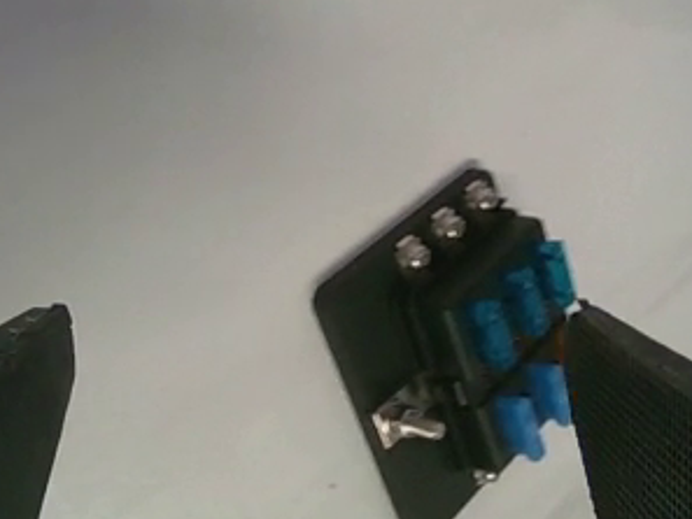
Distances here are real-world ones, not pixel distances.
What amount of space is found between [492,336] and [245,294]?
6.4cm

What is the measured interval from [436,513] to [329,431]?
47 millimetres

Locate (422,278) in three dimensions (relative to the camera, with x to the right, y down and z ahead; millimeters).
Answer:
(19, 4, 232)

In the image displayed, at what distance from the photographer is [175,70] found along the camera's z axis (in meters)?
0.186

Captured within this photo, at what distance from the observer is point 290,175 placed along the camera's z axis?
0.210 meters

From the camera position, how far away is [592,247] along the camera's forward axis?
0.982ft

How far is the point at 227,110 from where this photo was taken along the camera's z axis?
0.196m

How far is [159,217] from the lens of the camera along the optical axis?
0.188 m

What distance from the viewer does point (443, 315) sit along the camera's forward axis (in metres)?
0.225

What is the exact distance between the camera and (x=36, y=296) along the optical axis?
173 mm

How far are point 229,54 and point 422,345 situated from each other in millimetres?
89

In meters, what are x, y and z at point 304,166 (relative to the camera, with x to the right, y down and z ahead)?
(-0.010, -0.022, 0.212)

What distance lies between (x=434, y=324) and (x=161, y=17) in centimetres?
9.9

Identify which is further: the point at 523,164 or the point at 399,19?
the point at 523,164

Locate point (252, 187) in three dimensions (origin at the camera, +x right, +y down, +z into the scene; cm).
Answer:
(-2.1, -1.6, 20.3)

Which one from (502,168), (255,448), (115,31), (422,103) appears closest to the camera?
(115,31)

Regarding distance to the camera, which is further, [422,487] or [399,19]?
[422,487]

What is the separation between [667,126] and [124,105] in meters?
0.213

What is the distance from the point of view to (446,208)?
24.1cm

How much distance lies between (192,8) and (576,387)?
0.108 meters

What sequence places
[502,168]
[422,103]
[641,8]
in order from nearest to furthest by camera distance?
[422,103] → [502,168] → [641,8]

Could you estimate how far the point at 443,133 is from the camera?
24.3cm

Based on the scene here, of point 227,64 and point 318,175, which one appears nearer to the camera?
point 227,64
